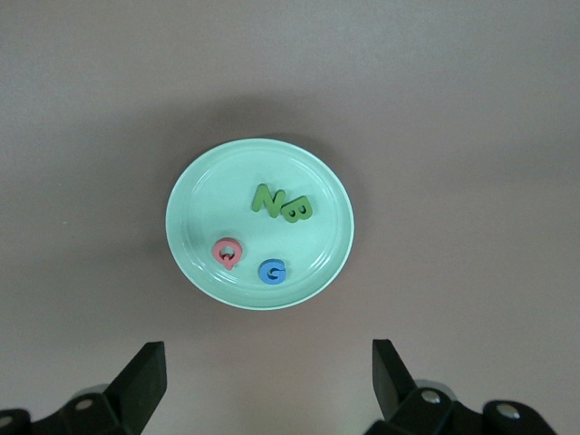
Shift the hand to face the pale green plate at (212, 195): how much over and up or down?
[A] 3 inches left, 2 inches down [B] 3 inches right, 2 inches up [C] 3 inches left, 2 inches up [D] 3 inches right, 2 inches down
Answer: C
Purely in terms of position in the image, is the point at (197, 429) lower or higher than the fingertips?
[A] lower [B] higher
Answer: A
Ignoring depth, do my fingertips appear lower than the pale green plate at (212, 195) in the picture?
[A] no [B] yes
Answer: B
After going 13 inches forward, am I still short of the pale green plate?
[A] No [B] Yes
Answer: A
